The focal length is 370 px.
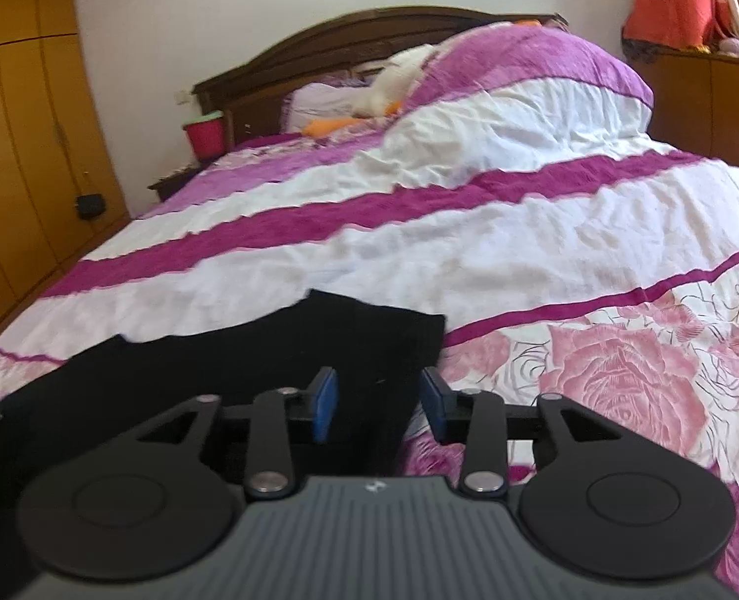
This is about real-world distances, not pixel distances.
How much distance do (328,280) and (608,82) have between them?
2.580 ft

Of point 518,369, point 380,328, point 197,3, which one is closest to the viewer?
point 518,369

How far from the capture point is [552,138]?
0.60m

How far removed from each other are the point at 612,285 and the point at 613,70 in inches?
28.89

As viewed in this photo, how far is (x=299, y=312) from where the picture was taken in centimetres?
32.0

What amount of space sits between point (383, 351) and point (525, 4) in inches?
85.55

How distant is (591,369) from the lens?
197mm

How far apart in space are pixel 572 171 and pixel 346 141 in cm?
80.2

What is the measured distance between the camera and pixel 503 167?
0.56 m

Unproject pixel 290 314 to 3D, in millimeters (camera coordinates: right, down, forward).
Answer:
(-70, 13, 321)

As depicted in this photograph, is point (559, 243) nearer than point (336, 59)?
Yes

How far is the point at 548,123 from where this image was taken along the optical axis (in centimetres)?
59.6

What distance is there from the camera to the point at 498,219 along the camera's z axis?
0.36 metres

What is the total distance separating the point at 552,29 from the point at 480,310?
2.848 feet

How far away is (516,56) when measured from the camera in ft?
2.16

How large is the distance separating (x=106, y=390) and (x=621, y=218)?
556 millimetres

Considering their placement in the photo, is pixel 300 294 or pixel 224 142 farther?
pixel 224 142

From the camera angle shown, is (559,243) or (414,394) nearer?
(414,394)

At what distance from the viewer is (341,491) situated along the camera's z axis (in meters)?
0.06

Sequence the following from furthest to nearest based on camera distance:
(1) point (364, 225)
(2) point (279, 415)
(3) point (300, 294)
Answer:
(1) point (364, 225) → (3) point (300, 294) → (2) point (279, 415)

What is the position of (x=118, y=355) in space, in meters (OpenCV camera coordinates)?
(-0.281, 0.064, 0.339)

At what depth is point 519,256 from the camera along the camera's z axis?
300 mm

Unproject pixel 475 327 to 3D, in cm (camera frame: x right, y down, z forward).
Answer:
(7.6, 2.0, 25.7)
